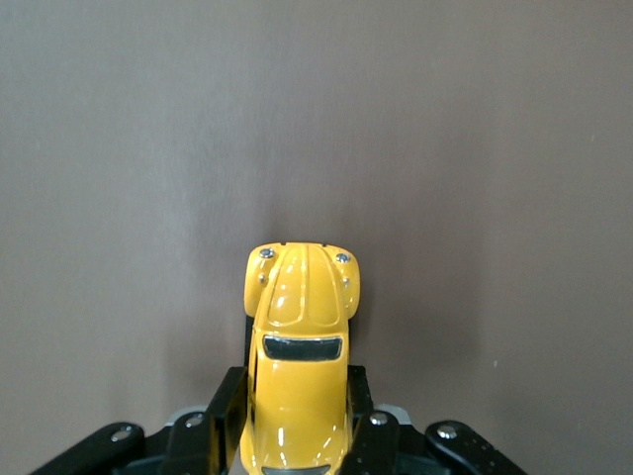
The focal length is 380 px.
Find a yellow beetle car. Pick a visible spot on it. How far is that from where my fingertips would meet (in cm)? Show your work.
Where the fingertips would meet: pixel (295, 386), depth ≈ 16.4 cm
Yellow beetle car: pixel (302, 287), depth ≈ 14.0 cm
Ahead = object depth − fingertip depth = 14.0 − 16.4 = -2.4 cm
Right of the fingertips ≈ 0.4 cm
Down from the fingertips ≈ -4.6 cm
Total distance = √(ahead² + right² + down²) = √((-2.4)² + 0.4² + (-4.6)²) = 5.2 cm
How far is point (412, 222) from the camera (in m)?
0.172
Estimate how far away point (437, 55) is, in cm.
16.8
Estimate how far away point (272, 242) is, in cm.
16.6
